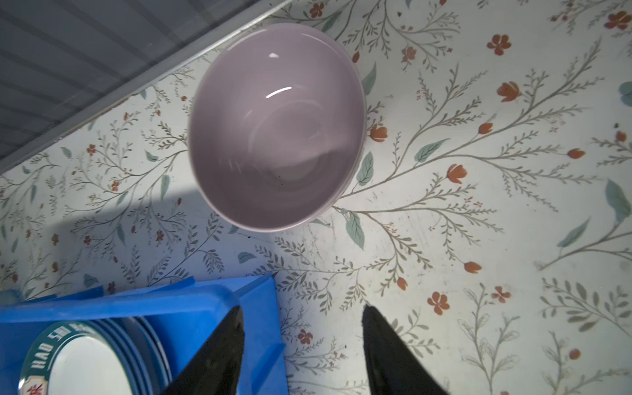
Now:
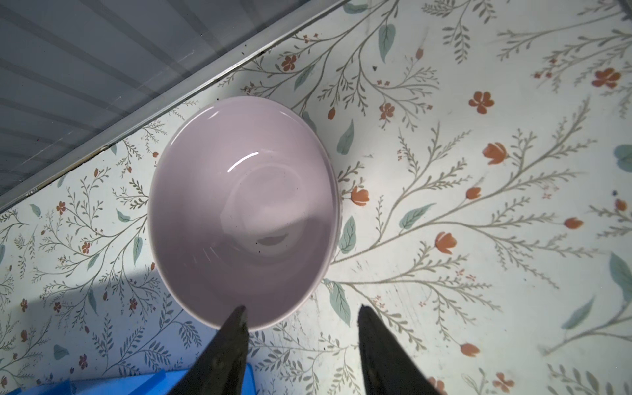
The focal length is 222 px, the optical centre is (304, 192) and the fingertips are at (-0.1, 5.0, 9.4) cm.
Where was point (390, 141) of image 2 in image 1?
[411, 82]
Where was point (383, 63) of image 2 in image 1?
[407, 9]
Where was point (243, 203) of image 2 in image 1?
[267, 139]
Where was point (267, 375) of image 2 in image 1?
[284, 294]
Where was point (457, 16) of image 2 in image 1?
out of view
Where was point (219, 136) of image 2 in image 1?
[251, 70]
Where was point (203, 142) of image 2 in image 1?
[237, 74]
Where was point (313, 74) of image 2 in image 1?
[340, 20]
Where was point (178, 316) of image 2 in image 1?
[202, 245]
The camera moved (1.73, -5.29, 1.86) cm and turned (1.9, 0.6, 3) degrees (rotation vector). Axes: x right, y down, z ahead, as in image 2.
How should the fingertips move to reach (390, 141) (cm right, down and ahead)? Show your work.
Match in image 1: (411, 82)
Lens distortion: small, but non-square pixels can throw off triangulation
Depth by eye ~ 19.3 cm
Right of the camera ~ 7.5 cm
Down from the camera ~ -4.1 cm
Offset = (right, down, depth) - fingertips = (7.5, -4.1, 19.3) - (-0.1, 5.0, 9.4) = (7.6, -9.1, 9.9) cm
Would closing now pinch that exact spot? no
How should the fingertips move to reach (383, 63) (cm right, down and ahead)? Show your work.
Match in image 1: (407, 9)
Lens distortion: small, but non-square pixels can throw off triangulation
Depth by eye ~ 20.0 cm
Right of the camera ~ 7.1 cm
Down from the camera ~ -10.9 cm
Offset = (right, down, depth) - fingertips = (7.1, -10.9, 20.0) - (-0.1, 5.0, 9.4) = (7.2, -15.9, 10.6) cm
Would closing now pinch that exact spot? no
